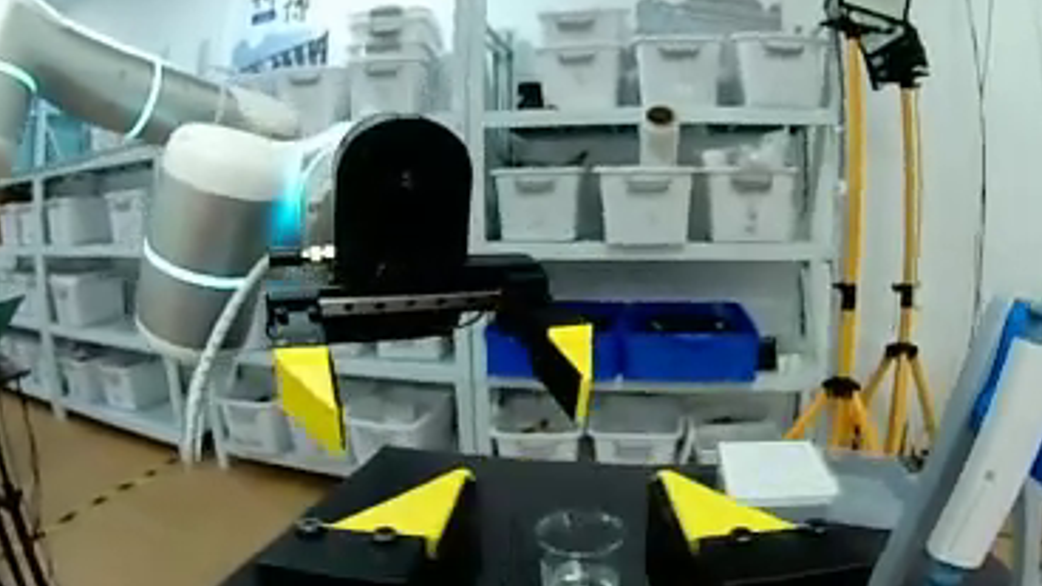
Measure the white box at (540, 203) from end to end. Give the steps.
Actual size ≈ 25.1 cm
Edges: (499, 203), (579, 203)
Size in pixels = 579 - 499 = 80 px
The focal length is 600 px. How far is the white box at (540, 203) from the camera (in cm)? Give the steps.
Depth = focal length * actual size / size in pixels = 600 * 25.1 / 80 = 188.2 cm
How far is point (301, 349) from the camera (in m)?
0.199
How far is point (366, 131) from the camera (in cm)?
25.8
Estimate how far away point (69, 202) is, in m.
2.203
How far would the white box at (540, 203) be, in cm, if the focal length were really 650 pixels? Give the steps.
Depth = focal length * actual size / size in pixels = 650 * 25.1 / 80 = 203.9 cm
